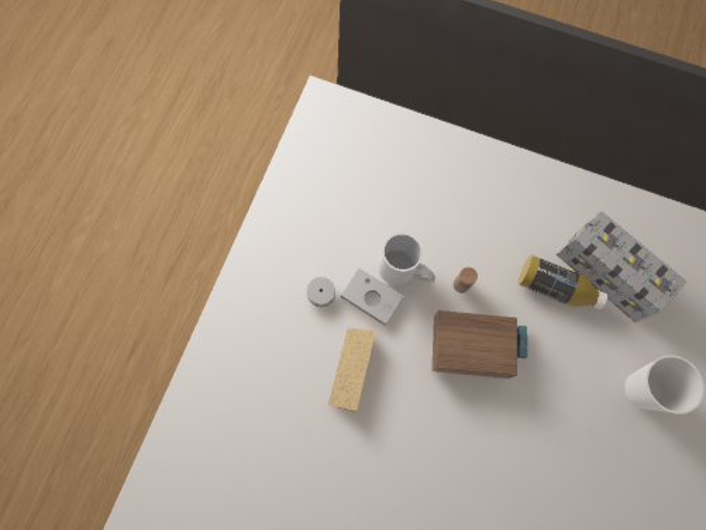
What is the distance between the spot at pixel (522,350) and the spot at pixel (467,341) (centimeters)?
10.6 cm.
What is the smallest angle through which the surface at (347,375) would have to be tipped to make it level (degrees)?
37°.
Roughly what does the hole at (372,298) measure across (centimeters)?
3.0 cm.
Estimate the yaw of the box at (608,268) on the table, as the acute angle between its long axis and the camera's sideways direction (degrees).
44°.
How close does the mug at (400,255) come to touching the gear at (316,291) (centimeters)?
8.6 cm.
